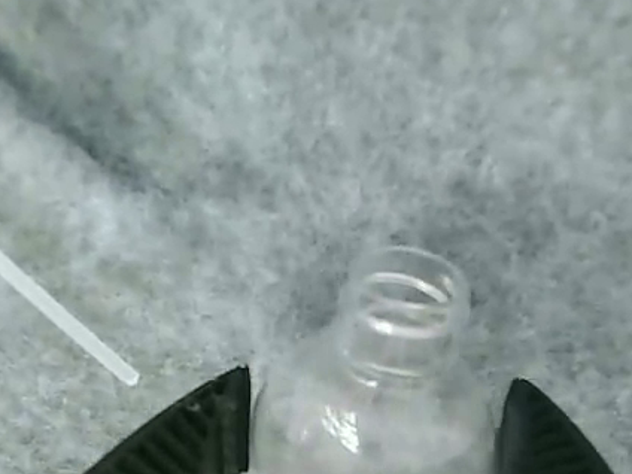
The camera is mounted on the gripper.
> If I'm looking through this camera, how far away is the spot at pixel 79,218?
126 mm
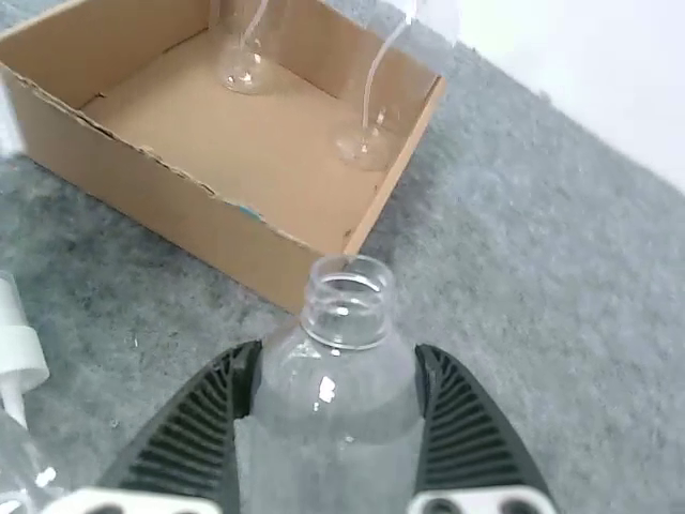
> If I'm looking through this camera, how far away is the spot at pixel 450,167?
400 mm
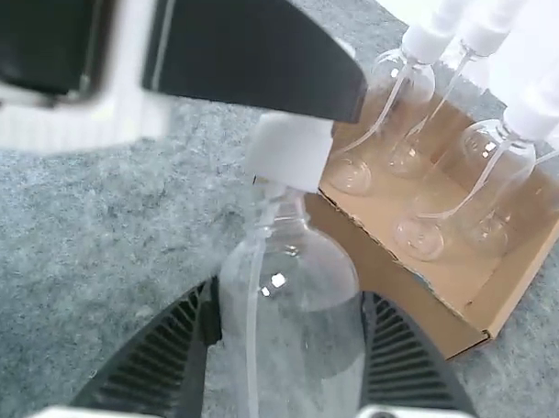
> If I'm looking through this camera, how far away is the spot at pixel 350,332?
121 mm
